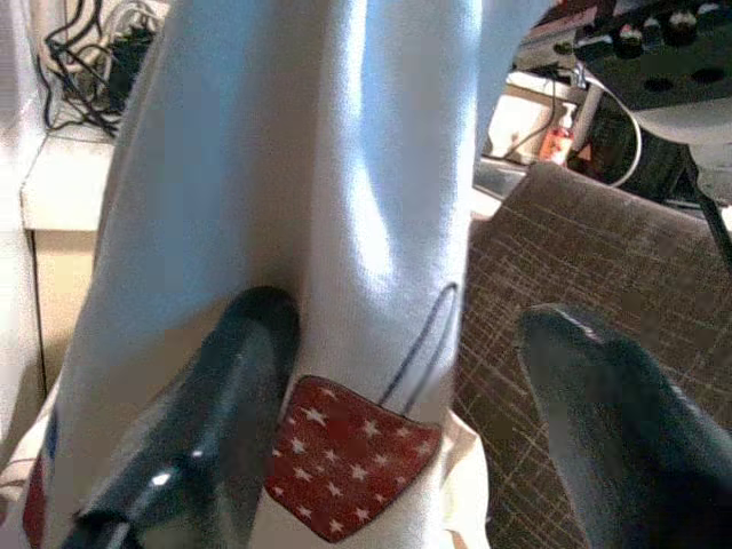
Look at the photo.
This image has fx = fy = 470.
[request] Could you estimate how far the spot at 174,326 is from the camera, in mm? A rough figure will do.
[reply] ~98 mm
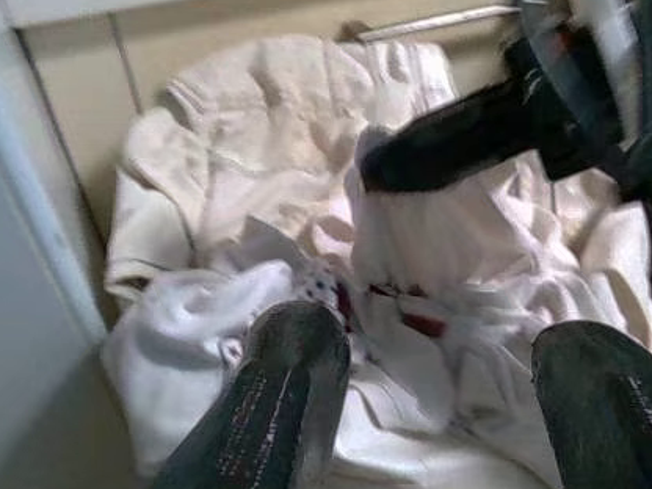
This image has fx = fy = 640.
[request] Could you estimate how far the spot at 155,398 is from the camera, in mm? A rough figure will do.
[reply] ~270 mm
